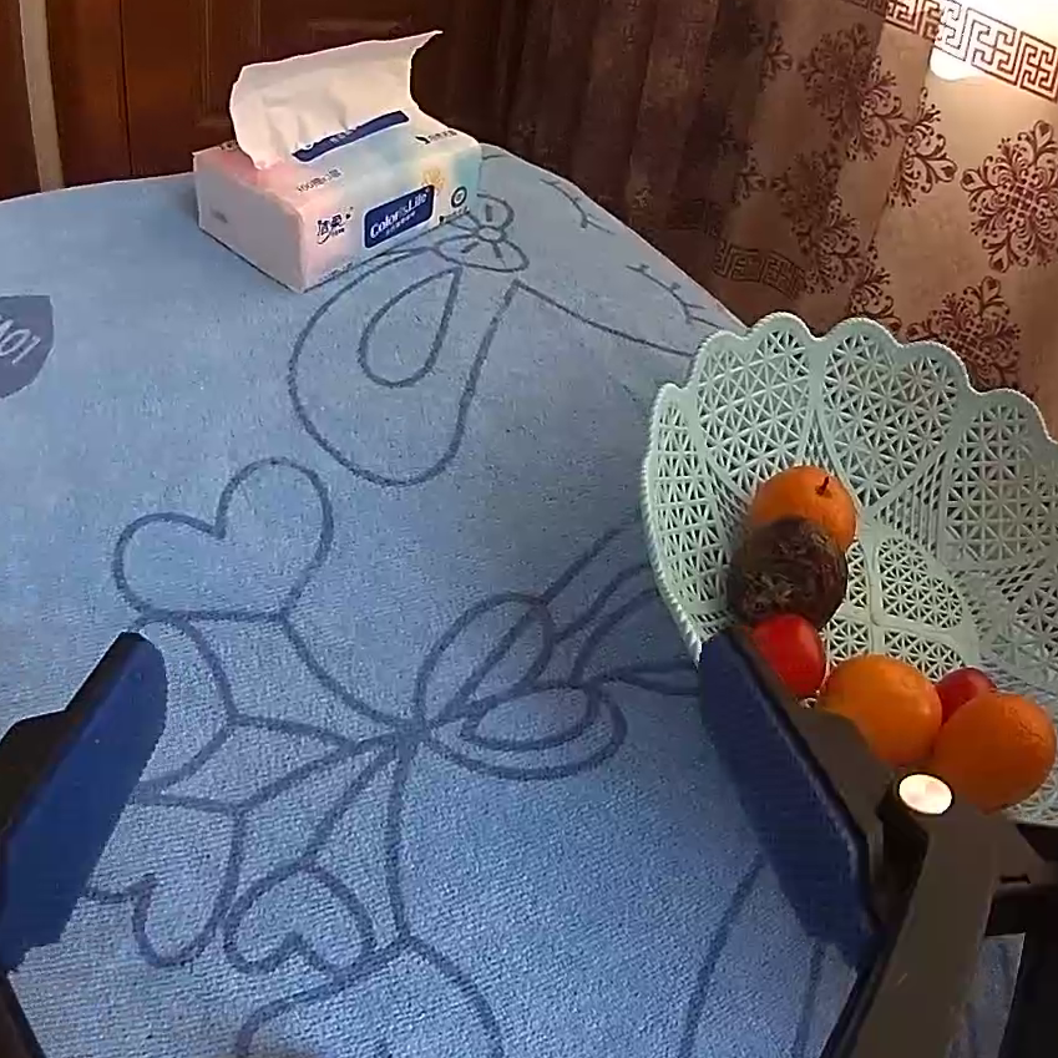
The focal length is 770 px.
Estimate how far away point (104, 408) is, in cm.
28.4
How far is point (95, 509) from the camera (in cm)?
24.6
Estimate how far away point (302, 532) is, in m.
0.251
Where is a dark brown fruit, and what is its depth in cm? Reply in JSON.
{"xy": [788, 566], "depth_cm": 21.7}
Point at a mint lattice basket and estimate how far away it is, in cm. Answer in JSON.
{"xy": [988, 561], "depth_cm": 25.2}
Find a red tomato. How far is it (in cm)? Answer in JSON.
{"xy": [788, 639], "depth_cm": 20.4}
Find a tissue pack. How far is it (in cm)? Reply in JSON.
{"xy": [324, 206], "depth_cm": 33.6}
